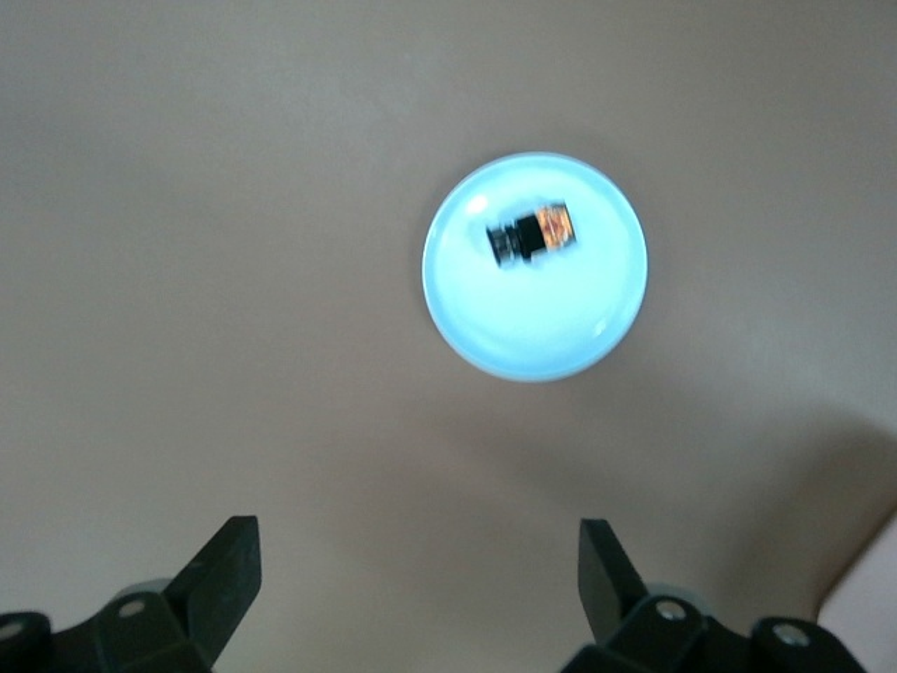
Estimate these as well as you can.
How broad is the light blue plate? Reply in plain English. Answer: Around 187mm, I'd say.
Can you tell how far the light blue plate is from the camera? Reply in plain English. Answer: 475mm or so.
